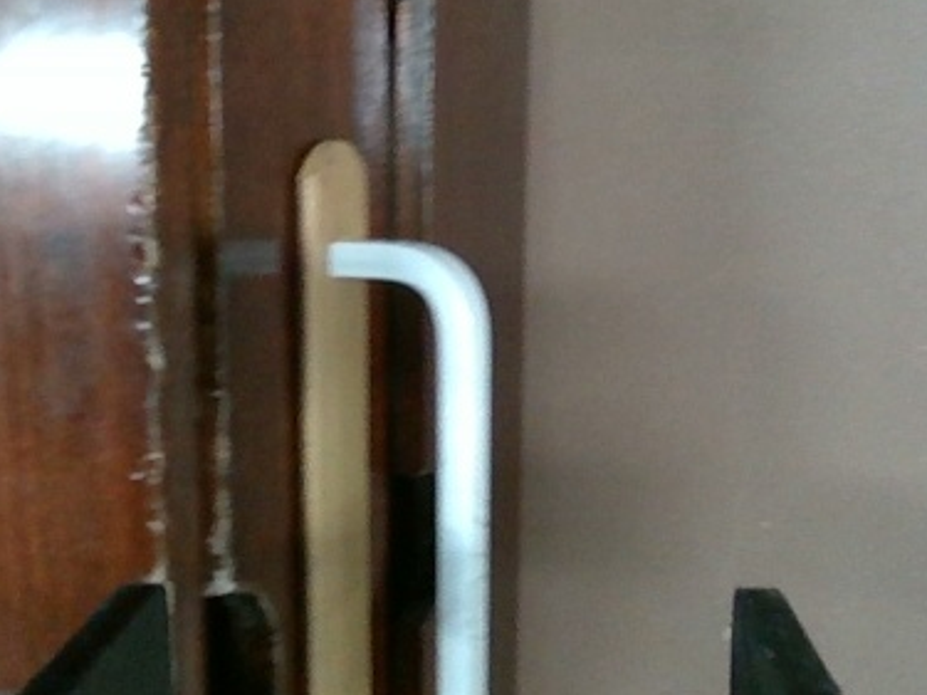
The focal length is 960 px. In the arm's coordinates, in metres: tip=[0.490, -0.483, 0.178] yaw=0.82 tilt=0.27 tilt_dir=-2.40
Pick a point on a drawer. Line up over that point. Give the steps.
Drawer: at (268, 416)
Where the gripper would land: (621, 412)
Gap right in the picture ≈ -0.038 m
Gap up in the picture ≈ 0.035 m
Picture right, in the arm's axes = (cos(yaw), sin(yaw)) = (cos(0.82), sin(0.82)) = (0.682, 0.731)
Picture up, in the arm's axes = (-sin(yaw), cos(yaw)) = (-0.731, 0.682)
Move = gap right × picture right + gap up × picture up = -0.038 × (0.682, 0.731) + 0.035 × (-0.731, 0.682) = (-0.052, -0.004) m
Target = tip + move = (0.490, -0.483) + (-0.052, -0.004) = (0.438, -0.487) m
Length of the move = √((-0.052)² + (-0.004)²) = 0.052 m
Lined up already (within 0.02 m)? 0.052 ≥ 0.02, so no
